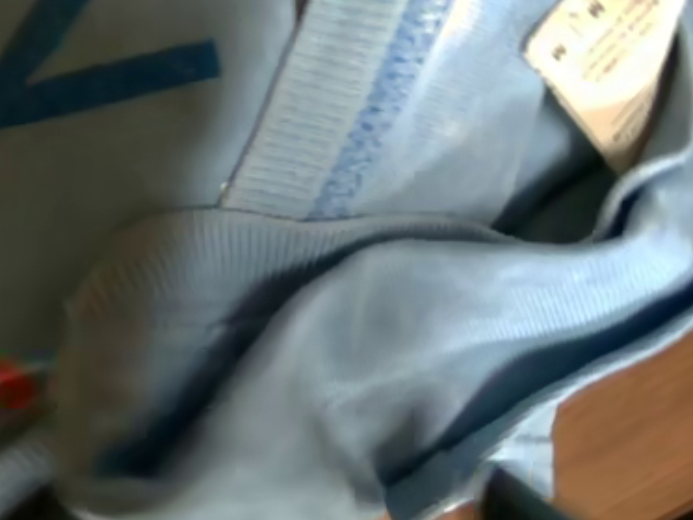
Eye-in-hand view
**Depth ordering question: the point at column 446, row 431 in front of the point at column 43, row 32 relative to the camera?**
no

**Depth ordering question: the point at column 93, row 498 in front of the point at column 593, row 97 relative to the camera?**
yes

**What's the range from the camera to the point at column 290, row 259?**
approx. 3.8 inches

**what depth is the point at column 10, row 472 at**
approx. 4.0 inches

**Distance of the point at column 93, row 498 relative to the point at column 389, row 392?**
approx. 2.0 inches

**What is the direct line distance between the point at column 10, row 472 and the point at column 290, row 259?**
approx. 2.5 inches

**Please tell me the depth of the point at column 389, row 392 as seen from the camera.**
approx. 4.2 inches

